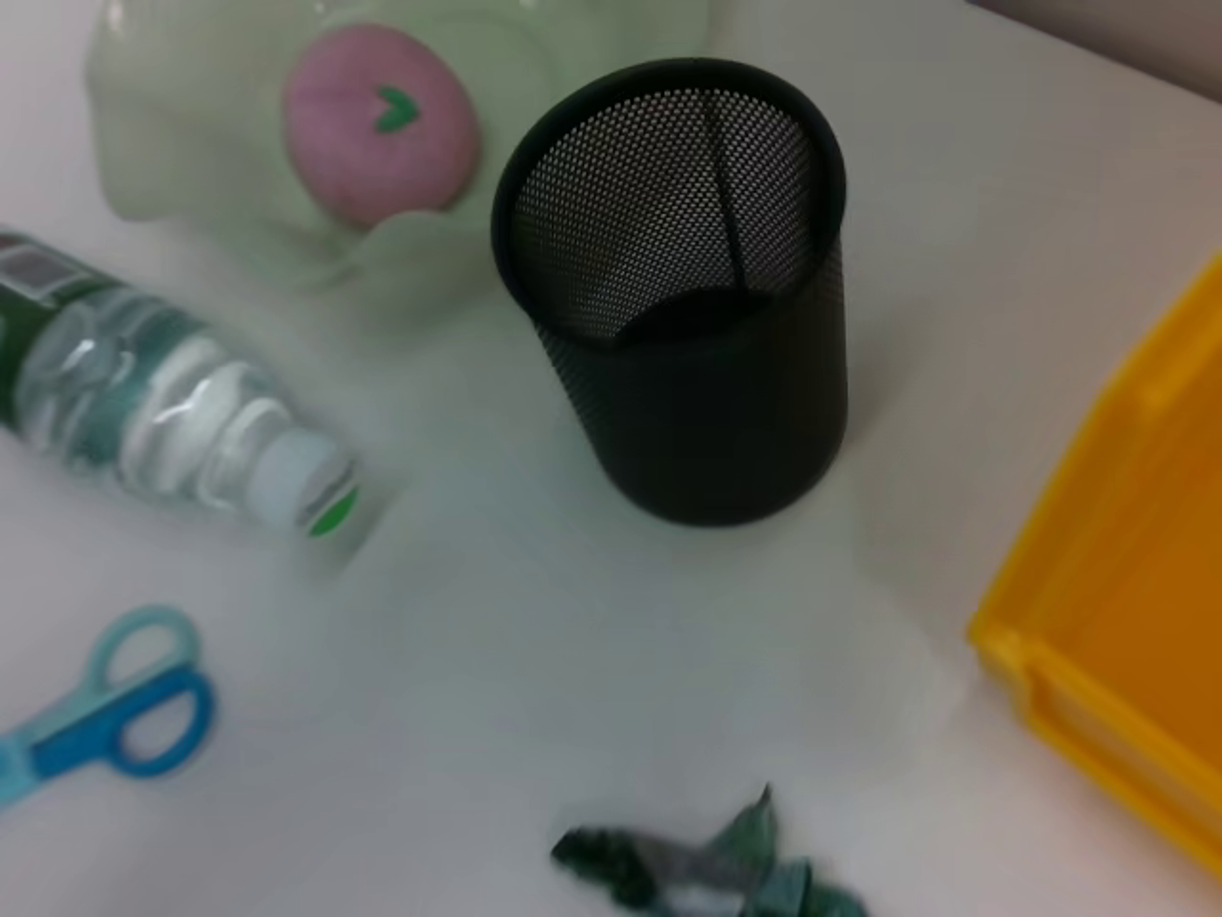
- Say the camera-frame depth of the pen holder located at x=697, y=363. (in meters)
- About 0.260 m.
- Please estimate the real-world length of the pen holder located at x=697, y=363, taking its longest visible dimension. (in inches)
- Somewhere around 5.0 in.
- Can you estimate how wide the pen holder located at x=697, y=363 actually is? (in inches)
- That'd be about 3.1 in.
